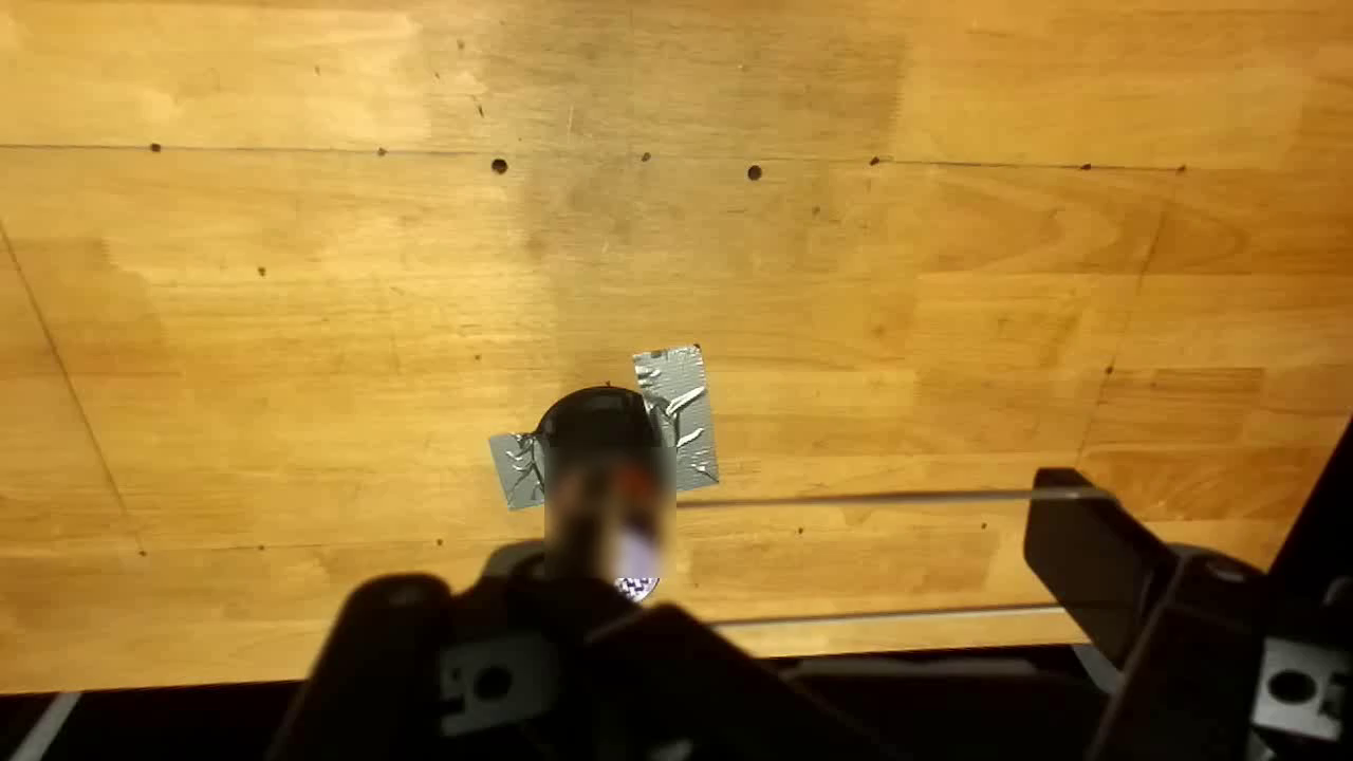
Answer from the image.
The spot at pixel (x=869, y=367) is 0.000 m above the table.
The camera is 0.488 m above the table.
